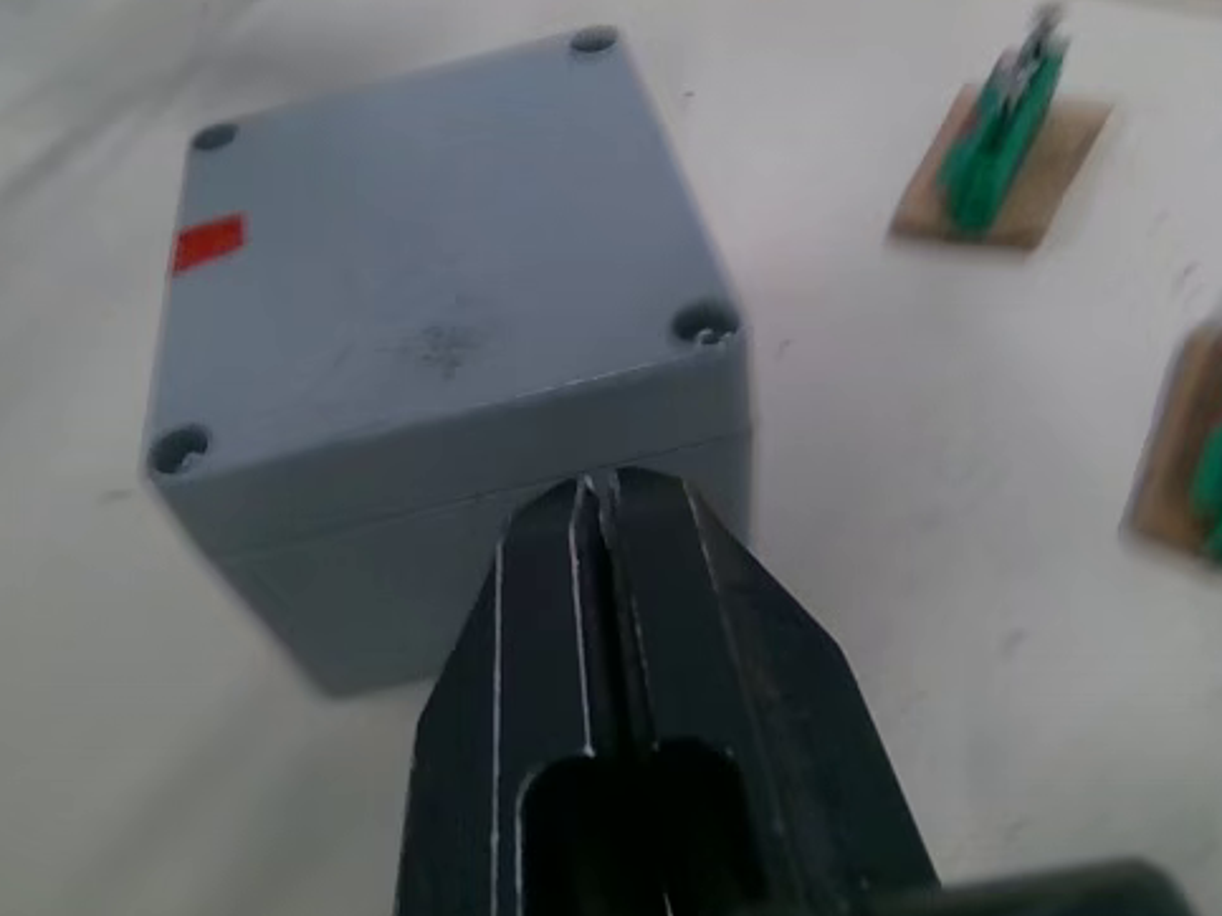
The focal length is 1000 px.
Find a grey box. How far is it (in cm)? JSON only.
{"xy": [449, 297], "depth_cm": 10.7}
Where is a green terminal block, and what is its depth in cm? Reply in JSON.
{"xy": [982, 163], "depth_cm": 18.4}
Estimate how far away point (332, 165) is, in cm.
12.8
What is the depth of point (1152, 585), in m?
0.141
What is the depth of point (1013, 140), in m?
0.185
